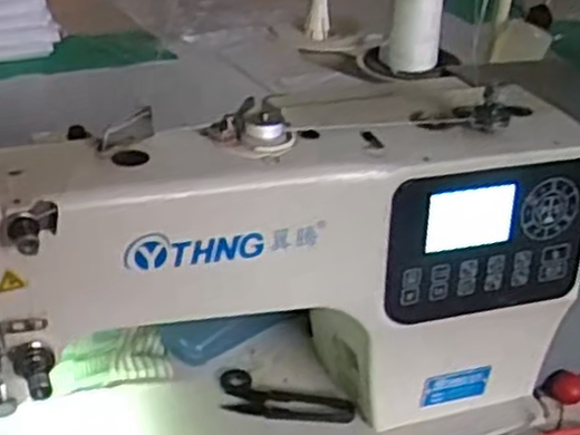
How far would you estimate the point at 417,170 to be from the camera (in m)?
0.532

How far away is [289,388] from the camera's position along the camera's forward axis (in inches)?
26.74

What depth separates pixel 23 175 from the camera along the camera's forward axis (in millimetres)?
476

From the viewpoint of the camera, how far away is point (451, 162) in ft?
1.754

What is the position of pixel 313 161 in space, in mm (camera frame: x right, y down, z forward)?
(15, -34, 528)

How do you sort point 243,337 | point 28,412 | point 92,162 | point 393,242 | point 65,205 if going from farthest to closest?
point 243,337, point 28,412, point 393,242, point 92,162, point 65,205

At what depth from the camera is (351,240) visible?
1.802 feet

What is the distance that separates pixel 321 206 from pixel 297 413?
0.204 metres

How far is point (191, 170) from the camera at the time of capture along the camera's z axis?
1.644ft

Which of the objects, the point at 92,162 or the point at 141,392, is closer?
the point at 92,162

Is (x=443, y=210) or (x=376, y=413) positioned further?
(x=376, y=413)

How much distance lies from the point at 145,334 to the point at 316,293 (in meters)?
0.206

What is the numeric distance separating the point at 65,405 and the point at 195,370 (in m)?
0.105

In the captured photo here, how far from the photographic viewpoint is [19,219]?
1.476ft

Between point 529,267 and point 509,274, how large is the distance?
1.5 centimetres

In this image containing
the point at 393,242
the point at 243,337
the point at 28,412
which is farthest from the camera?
the point at 243,337

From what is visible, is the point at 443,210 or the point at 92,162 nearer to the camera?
the point at 92,162

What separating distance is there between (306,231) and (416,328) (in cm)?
12.2

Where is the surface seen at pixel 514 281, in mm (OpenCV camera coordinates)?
(156, 45, 597)

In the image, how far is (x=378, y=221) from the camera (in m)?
0.543

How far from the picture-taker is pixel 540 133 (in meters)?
0.590

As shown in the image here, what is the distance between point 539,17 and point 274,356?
18.71 inches

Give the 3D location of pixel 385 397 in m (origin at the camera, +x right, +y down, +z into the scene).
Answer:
(0.070, 0.131, 0.624)
